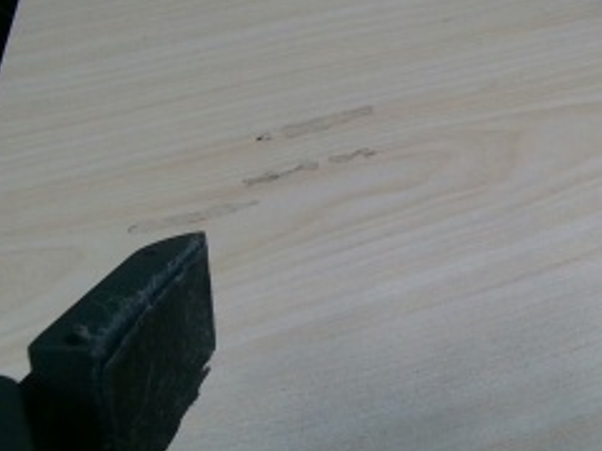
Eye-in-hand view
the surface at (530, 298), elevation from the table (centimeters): 0.0
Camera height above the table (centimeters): 15.2
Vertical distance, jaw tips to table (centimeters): 5.9
